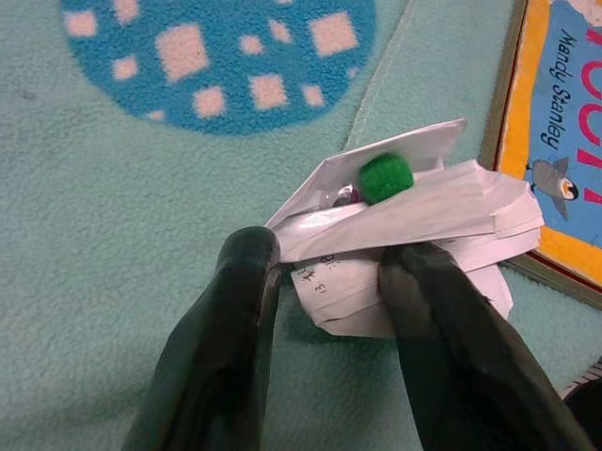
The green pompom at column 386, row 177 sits 114 mm from the camera.
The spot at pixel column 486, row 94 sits 146 mm from the camera.
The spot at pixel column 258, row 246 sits 92 mm from the camera.
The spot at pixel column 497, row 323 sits 64 mm from the camera.
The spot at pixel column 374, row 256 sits 102 mm from the camera.
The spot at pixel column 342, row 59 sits 140 mm from the camera.
